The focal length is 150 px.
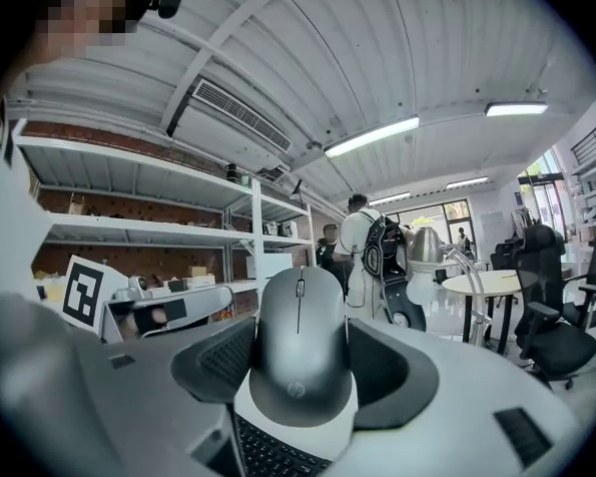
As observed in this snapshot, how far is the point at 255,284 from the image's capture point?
1204 millimetres

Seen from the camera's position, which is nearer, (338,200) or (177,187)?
(177,187)

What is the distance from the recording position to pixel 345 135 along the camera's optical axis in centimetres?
187.2

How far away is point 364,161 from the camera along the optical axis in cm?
246.3

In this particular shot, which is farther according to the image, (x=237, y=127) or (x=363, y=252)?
(x=237, y=127)

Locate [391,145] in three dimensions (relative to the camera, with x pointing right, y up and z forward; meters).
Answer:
(1.498, 1.522, 1.996)

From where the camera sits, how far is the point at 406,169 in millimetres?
2623

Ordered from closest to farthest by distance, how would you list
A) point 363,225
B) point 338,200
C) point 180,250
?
point 363,225, point 180,250, point 338,200

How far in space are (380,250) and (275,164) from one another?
1746mm

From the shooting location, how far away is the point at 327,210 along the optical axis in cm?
377.4

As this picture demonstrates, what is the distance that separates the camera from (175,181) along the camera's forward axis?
951 millimetres

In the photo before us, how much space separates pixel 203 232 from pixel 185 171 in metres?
0.448

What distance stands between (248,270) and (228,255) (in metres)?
0.299

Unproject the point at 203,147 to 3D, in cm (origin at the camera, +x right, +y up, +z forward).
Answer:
(-108.6, 104.5, 144.3)

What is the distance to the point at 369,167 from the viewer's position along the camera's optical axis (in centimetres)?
264.4

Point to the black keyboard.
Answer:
[270,463]

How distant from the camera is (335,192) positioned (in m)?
3.721

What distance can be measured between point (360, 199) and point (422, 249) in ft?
3.773
